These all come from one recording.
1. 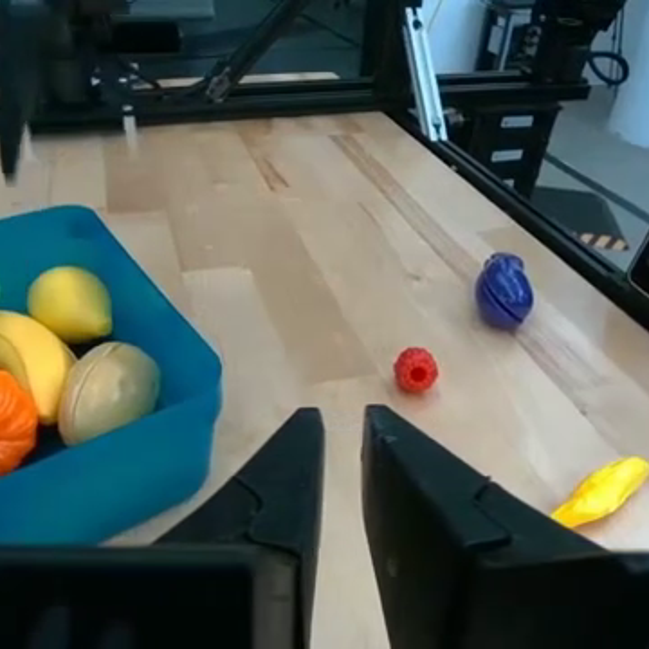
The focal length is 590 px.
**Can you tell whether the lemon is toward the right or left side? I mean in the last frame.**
left

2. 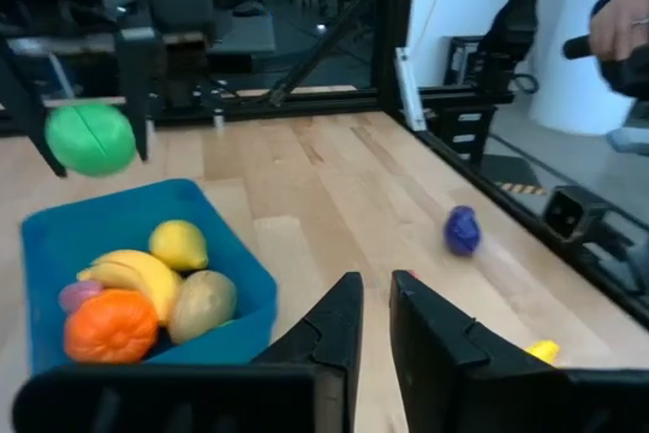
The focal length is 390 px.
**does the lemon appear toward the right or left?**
left

